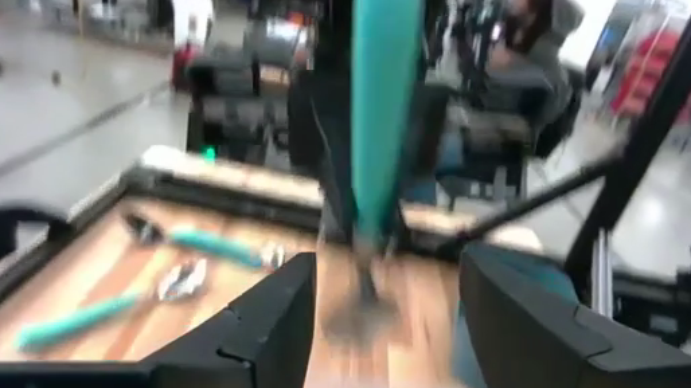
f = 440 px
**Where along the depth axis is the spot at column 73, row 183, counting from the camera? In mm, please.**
2257 millimeters

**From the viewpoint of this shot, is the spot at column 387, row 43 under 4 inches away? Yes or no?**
no

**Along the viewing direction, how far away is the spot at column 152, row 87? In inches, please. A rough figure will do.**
151 inches

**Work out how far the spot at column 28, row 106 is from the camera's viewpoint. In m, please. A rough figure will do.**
2.97 meters

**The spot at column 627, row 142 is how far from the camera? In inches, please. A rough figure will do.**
24 inches

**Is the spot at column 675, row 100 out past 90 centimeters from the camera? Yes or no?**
no

